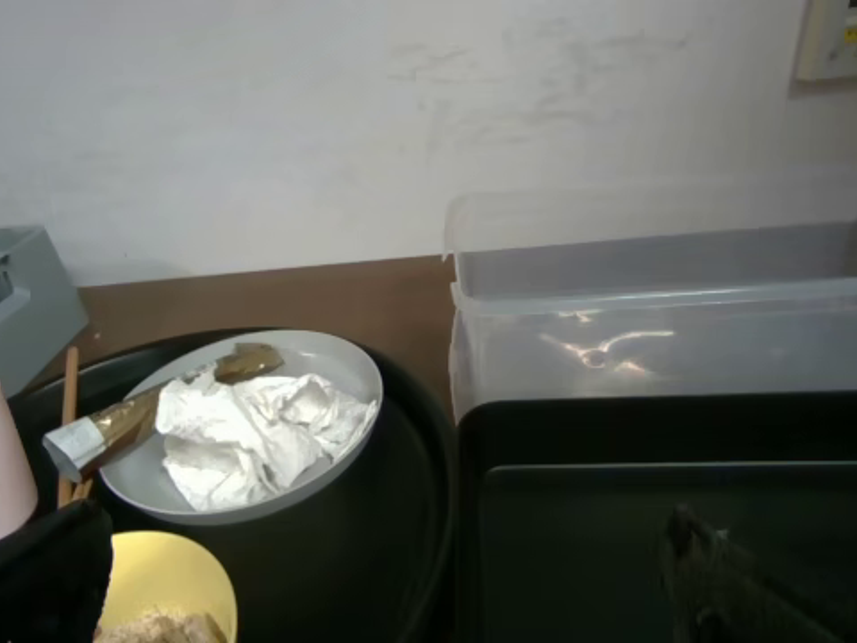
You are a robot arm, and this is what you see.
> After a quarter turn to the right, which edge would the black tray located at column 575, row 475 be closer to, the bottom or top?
bottom
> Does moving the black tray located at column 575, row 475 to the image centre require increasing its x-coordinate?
no
